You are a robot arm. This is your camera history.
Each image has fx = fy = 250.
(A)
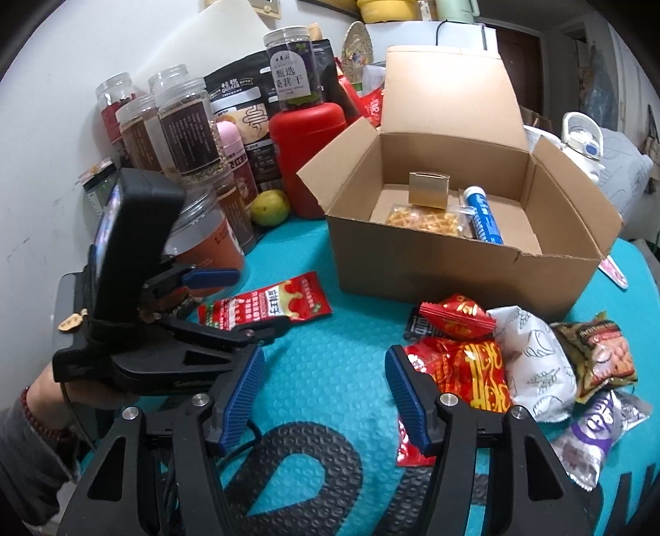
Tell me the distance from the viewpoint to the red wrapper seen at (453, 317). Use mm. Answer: 148 millimetres
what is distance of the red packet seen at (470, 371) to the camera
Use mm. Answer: 131 millimetres
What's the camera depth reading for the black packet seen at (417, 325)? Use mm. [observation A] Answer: 202 millimetres
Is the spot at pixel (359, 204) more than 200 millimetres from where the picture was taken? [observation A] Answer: yes
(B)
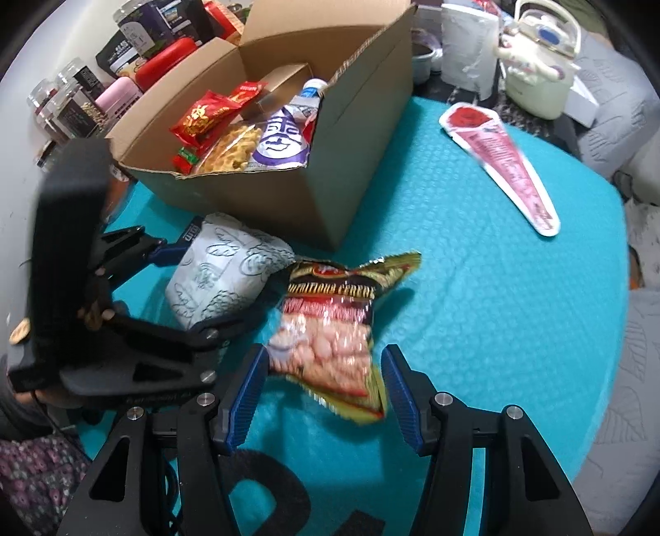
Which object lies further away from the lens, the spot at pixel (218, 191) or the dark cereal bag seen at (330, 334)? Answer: the spot at pixel (218, 191)
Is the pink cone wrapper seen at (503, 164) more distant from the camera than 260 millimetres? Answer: no
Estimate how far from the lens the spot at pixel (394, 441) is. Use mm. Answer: 126 millimetres
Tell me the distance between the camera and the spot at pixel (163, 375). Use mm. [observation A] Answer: 98 millimetres
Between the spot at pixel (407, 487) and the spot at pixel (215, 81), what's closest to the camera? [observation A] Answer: the spot at pixel (407, 487)
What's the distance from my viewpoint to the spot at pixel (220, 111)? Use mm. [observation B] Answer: 194 millimetres
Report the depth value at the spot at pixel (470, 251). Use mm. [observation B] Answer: 155 millimetres
